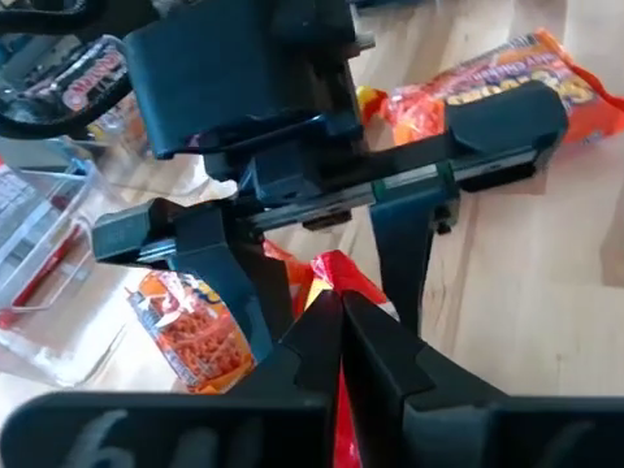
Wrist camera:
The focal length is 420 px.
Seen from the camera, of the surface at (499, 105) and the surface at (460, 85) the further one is the surface at (460, 85).
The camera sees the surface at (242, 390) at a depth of 58 millimetres.
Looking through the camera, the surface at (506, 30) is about 392 millimetres away.
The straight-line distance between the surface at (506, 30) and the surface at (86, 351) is 476 millimetres.
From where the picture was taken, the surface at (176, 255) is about 158 millimetres away.
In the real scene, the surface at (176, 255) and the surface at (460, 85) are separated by 246 millimetres, point to point.
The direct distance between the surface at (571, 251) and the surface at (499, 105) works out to 151 millimetres.
